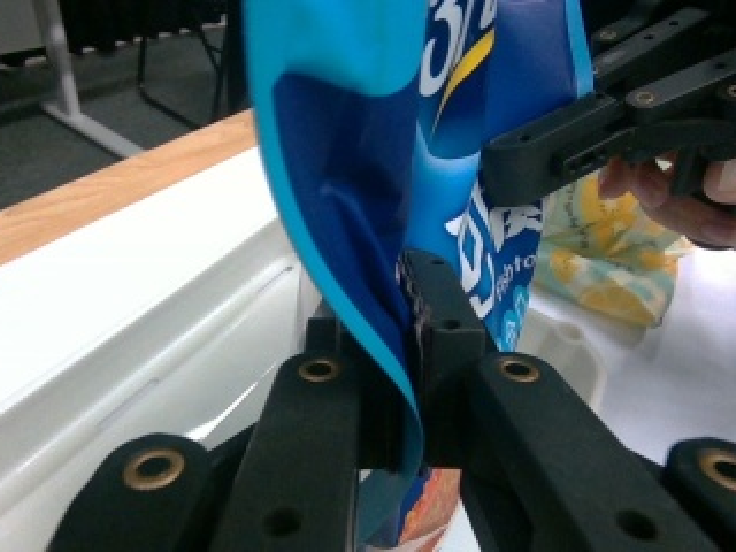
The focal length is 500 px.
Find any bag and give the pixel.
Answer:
column 362, row 139
